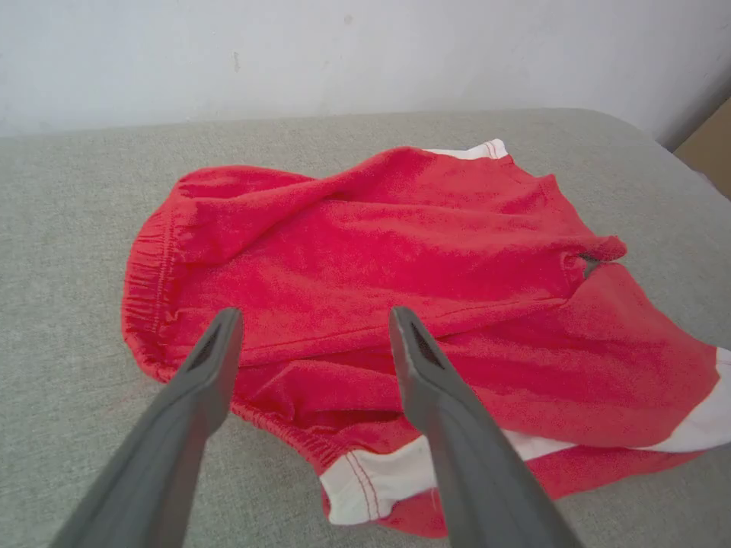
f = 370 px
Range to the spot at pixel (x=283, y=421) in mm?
156 mm

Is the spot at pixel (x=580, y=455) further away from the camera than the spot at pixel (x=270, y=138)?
no

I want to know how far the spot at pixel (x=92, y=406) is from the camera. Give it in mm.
148 mm

